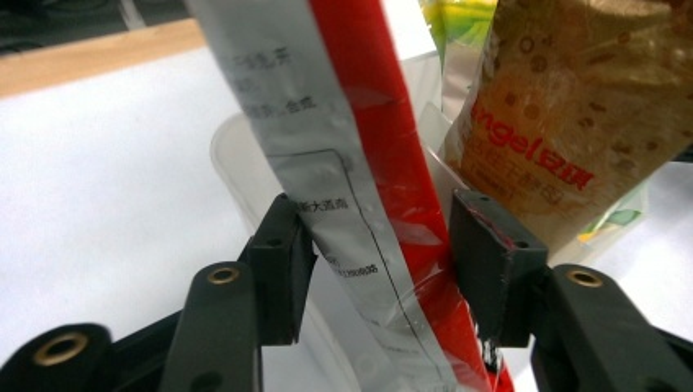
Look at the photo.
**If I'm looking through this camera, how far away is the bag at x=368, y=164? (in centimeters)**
7.4 cm.

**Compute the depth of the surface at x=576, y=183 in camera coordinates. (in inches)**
5.6 in.

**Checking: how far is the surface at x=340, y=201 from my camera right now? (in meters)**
0.080 m.

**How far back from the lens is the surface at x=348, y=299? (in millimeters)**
214 mm.

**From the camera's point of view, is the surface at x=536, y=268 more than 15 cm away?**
No.

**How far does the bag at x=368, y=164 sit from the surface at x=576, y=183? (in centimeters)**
11.2 cm.

